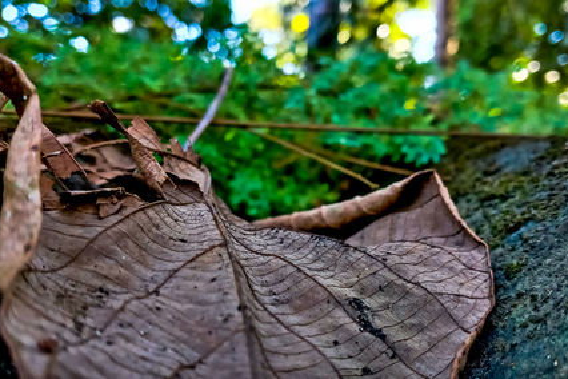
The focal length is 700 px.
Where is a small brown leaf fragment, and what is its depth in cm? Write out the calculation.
Position in the image: (135, 146)
Endpoints: (100, 100), (162, 192)
Apparent size = √((162 - 100)² + (192 - 100)²) = 111 px
Actual size ≈ 4.1 cm
Distance = focal length · actual size / apparent size = 700 · 4.1 / 111 = 25.9 cm
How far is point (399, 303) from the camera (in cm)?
23.7
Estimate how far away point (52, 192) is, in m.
0.23
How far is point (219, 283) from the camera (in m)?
0.22
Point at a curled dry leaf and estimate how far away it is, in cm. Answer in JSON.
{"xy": [18, 152], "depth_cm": 20.0}
